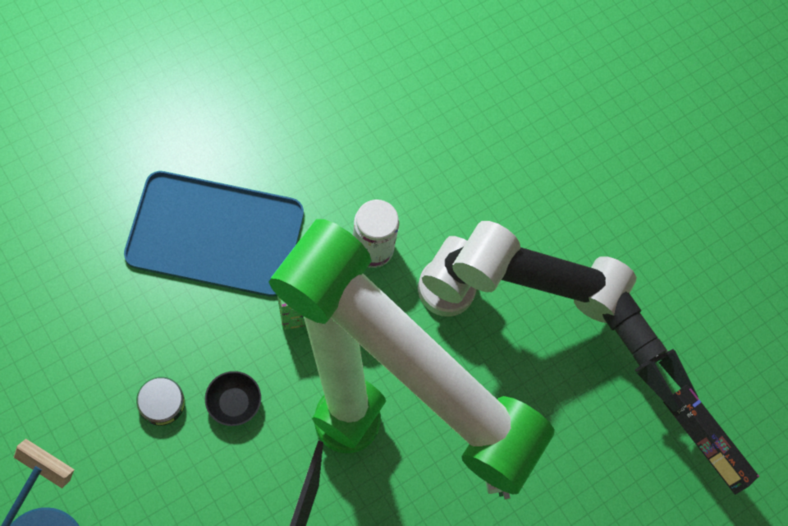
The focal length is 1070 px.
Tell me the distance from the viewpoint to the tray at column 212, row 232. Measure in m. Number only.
2.12

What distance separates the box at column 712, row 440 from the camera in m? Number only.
1.90

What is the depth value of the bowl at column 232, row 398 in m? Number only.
2.00

